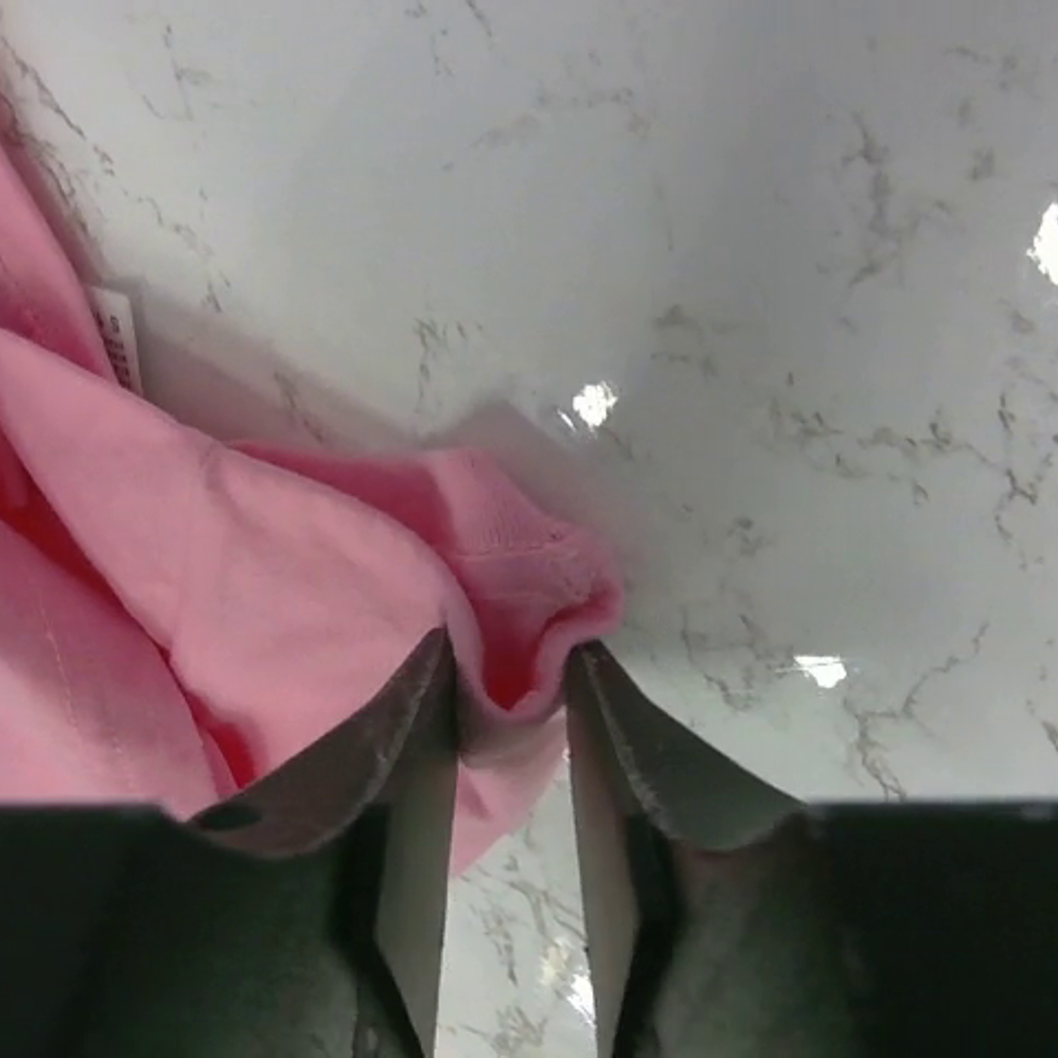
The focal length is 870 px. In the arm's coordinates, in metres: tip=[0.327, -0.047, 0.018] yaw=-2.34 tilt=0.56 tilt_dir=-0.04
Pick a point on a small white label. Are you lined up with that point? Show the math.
Small white label: at (115, 336)
Going straight down, the gripper lands at: (511, 651)
Gap right in the image ≈ -0.081 m
Gap up in the image ≈ 0.047 m
Image right, in the arm's axes = (cos(yaw), sin(yaw)) = (cos(-2.34), sin(-2.34)) = (-0.696, -0.718)
Image up, in the arm's axes = (-sin(yaw), cos(yaw)) = (0.718, -0.696)
Move = gap right × image right + gap up × image up = -0.081 × (-0.696, -0.718) + 0.047 × (0.718, -0.696) = (0.090, 0.025) m
Target = tip + move = (0.327, -0.047) + (0.090, 0.025) = (0.417, -0.022) m
Length of the move = √(0.090² + 0.025²) = 0.093 m
Lined up (within 0.02 m)? 0.093 ≥ 0.02, so no
